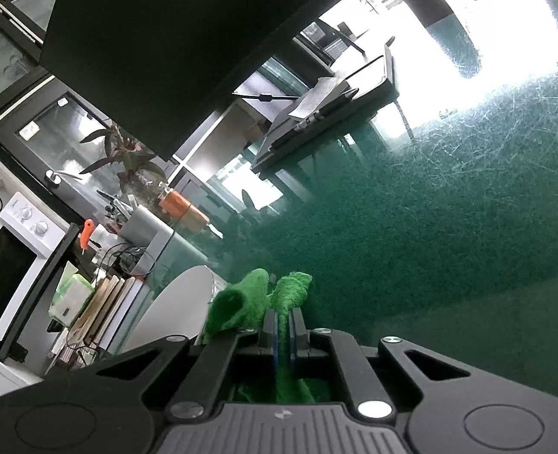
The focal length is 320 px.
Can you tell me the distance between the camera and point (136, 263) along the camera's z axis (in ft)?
1.841

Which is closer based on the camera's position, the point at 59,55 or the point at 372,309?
the point at 372,309

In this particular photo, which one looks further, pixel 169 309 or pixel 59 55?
pixel 59 55

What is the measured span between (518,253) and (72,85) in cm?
57.7

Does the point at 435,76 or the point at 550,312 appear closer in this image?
the point at 550,312

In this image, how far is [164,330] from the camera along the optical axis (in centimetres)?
19.9

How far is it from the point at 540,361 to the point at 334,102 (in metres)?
0.307

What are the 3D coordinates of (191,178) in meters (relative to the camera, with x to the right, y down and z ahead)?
(-0.396, -0.220, 1.408)

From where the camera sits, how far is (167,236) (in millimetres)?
585

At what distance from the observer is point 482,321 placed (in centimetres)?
9.1

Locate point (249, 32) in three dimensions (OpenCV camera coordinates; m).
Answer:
(-0.033, -0.220, 0.313)

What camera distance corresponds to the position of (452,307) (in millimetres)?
105

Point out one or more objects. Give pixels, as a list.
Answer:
- green cloth (249,298)
- bowl (174,311)
- microwave (0,268)

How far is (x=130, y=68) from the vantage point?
0.372m

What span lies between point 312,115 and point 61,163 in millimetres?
1112

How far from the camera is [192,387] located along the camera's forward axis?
0.061 m

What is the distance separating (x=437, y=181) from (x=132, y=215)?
0.547m

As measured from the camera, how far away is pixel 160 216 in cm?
66.4
